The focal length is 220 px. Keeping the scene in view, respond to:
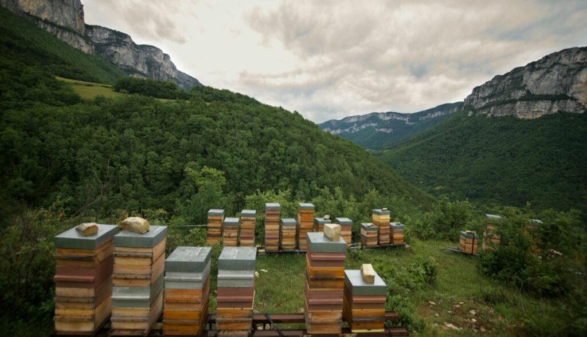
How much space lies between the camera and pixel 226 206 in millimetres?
19688

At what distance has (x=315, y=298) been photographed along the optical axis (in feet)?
11.7

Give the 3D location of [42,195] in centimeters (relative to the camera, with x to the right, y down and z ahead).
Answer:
(-3591, 393, 3178)

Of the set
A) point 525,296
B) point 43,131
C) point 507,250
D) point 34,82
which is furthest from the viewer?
point 34,82

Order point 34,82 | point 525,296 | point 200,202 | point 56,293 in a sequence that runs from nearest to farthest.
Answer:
1. point 56,293
2. point 525,296
3. point 200,202
4. point 34,82

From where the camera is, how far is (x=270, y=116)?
221 feet

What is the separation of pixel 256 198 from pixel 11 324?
1025 centimetres

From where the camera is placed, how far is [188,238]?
326 inches

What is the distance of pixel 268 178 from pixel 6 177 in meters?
37.7

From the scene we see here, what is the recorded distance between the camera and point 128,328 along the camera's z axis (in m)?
3.15

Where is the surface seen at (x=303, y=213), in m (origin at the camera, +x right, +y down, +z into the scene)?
(0.40, 1.82, 8.96)

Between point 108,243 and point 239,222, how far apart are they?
7.16 meters

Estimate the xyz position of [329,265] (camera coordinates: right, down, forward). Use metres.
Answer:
(0.58, 1.56, 3.56)

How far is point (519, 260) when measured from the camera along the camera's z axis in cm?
668

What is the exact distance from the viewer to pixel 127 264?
3.11 m

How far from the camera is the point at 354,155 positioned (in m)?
62.8

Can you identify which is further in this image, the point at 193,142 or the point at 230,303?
the point at 193,142

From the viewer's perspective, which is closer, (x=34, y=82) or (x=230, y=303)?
(x=230, y=303)

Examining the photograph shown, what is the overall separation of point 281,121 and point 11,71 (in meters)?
61.2

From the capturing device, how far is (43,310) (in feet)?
11.4

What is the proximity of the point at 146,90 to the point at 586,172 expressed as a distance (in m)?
132

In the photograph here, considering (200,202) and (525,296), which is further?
(200,202)

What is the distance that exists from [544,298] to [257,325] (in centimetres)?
710
